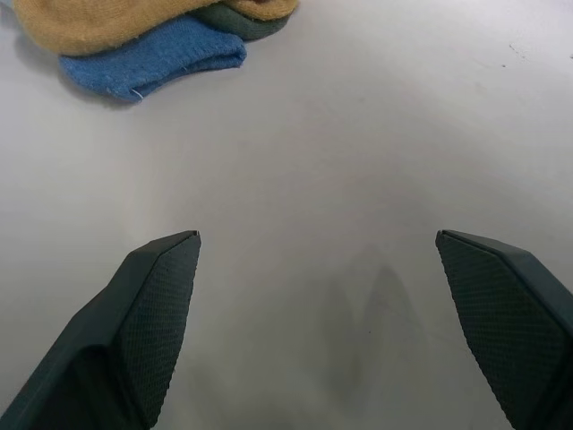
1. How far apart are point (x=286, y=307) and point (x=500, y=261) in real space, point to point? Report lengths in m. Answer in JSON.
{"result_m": 0.057}
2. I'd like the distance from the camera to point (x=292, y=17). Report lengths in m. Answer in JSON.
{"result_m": 0.212}
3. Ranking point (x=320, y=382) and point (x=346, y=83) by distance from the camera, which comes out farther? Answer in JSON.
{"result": "point (x=346, y=83)"}
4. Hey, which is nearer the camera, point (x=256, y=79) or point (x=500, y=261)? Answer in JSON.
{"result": "point (x=500, y=261)"}
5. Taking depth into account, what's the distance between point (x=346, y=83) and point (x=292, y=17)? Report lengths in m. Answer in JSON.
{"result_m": 0.072}
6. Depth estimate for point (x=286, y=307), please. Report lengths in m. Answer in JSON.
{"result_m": 0.104}
